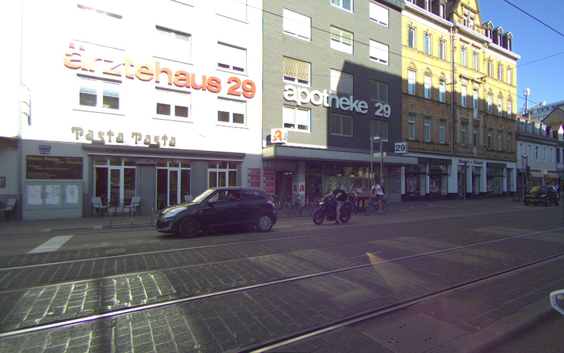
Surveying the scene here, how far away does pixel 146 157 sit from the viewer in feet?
48.1

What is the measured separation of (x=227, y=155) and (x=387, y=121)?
46.4 ft

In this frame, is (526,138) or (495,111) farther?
(526,138)

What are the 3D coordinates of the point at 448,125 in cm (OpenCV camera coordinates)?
(1615, -501, 2845)

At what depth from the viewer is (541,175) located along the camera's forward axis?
3974 centimetres

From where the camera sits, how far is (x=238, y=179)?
17160mm

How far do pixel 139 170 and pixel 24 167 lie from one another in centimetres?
440

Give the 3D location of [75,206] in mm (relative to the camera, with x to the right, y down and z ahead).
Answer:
(-9212, 1174, 12794)

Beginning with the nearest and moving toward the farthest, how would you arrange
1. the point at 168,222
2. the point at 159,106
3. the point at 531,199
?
the point at 168,222 < the point at 159,106 < the point at 531,199

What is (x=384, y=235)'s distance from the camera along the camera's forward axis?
7.87m

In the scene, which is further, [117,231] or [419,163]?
[419,163]

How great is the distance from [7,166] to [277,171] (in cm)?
1455

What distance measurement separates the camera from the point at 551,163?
41419mm

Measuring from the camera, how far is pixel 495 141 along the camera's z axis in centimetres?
3310

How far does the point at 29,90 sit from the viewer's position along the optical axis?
12.4 meters

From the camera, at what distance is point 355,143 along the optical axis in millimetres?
21949

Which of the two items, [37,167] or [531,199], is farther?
[531,199]

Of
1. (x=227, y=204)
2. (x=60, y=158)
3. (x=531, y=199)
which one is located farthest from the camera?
(x=531, y=199)

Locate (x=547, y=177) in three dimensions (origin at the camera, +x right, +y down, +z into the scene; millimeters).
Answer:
(37723, -159, 41445)

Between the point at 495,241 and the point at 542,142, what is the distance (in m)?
45.4

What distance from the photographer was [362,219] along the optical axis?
496 inches

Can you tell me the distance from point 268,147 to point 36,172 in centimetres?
1096

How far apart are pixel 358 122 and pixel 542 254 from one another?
1729 cm
